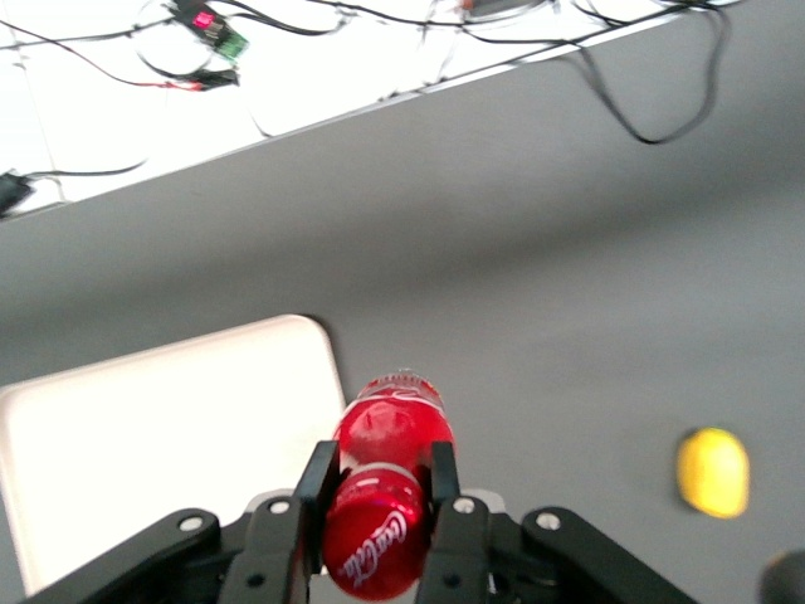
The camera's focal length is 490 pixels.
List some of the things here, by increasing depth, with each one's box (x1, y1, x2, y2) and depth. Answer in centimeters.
- yellow lemon: [677, 427, 750, 518]; 45.0 cm
- black cable: [131, 0, 215, 82]; 50.5 cm
- white tray: [0, 316, 343, 595]; 50.8 cm

